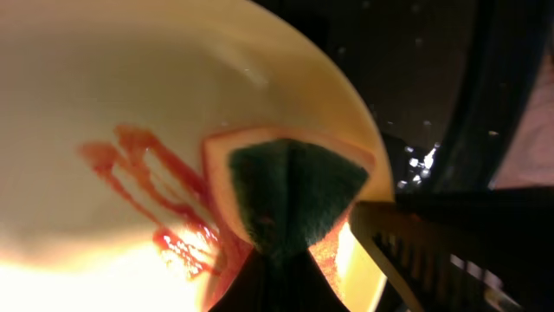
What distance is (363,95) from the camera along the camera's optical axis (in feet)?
0.400

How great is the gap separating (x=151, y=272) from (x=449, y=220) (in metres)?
0.101

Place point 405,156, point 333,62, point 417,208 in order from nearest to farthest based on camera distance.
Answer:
1. point 417,208
2. point 333,62
3. point 405,156

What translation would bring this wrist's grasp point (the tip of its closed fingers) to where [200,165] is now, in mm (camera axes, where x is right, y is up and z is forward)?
(-27, 31, 5)

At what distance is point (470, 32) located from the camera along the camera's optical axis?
0.139 meters

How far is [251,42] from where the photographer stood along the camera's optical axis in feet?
0.313

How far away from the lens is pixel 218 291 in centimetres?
11.1

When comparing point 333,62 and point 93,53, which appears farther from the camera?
point 333,62

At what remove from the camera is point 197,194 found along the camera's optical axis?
10.0 cm

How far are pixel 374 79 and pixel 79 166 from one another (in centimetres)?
11.4

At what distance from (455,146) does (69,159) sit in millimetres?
180

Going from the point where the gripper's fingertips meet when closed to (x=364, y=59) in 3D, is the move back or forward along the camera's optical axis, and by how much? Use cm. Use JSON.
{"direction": "forward", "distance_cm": 2.1}

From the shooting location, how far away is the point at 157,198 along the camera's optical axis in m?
0.097

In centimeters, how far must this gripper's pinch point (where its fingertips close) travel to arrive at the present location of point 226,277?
2.7

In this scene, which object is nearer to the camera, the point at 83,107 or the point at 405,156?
the point at 83,107

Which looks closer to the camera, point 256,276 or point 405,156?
point 256,276

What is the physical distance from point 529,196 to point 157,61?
0.375 feet

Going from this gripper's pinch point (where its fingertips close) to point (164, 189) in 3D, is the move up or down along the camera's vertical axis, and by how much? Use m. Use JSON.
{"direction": "up", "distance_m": 0.022}

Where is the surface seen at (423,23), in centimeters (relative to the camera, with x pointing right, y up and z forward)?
(6.4, 5.9, 12.4)

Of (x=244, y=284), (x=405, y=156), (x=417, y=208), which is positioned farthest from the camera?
(x=405, y=156)

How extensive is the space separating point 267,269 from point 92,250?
2.45 inches

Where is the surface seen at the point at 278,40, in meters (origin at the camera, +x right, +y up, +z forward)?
(0.000, 0.041, 0.098)

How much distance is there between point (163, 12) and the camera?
3.09 inches

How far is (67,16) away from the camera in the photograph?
0.070 meters

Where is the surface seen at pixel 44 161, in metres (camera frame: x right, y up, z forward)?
(-0.068, -0.001, 0.081)

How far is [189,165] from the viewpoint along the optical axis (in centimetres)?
9.9

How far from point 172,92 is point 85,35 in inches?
1.06
